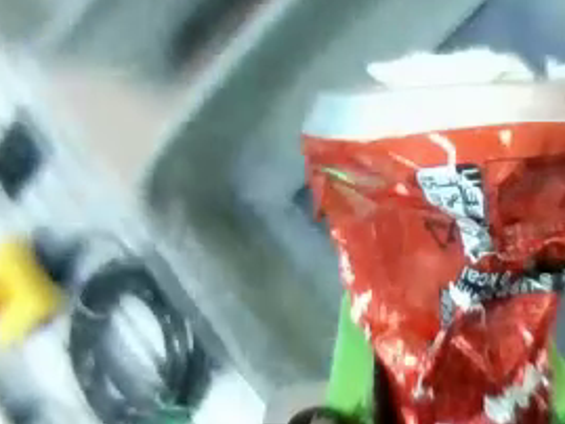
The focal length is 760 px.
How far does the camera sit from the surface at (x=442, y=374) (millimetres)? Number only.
115

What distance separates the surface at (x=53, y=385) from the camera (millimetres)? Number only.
716

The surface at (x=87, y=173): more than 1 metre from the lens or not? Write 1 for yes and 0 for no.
0

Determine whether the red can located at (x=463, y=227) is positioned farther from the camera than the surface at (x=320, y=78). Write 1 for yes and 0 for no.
0

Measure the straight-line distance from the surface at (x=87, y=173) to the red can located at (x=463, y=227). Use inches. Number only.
23

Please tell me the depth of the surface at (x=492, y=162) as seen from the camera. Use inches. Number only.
4

